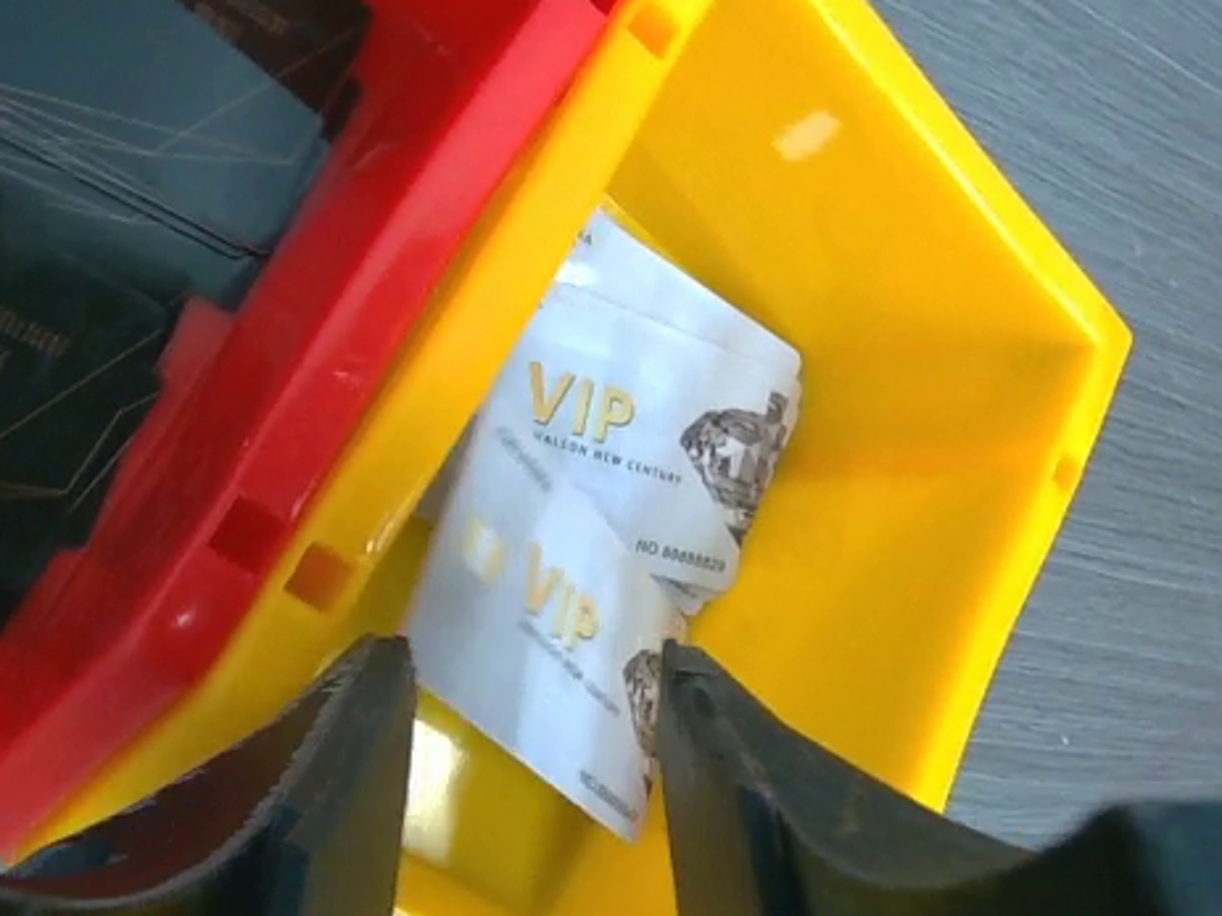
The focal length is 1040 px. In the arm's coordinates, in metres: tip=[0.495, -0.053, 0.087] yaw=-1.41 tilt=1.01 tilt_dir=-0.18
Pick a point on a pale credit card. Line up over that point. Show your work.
Pale credit card: pixel (539, 624)
Going straight down, the gripper lands at: (385, 642)
Error right in the image ~ 0.026 m
Error up in the image ~ 0.004 m
Image right, in the arm's axes = (cos(yaw), sin(yaw)) = (cos(-1.41), sin(-1.41)) = (0.160, -0.987)
Image up, in the arm's axes = (-sin(yaw), cos(yaw)) = (0.987, 0.160)
Move = error right * image right + error up * image up = 0.026 * (0.160, -0.987) + 0.004 * (0.987, 0.160) = (0.008, -0.025) m
Target = tip + move = (0.495, -0.053) + (0.008, -0.025) = (0.503, -0.078) m
Length of the move = sqrt(0.008**2 + (-0.025)**2) = 0.026 m
Already lined up (within 0.02 m)? 0.026 >= 0.02, so no
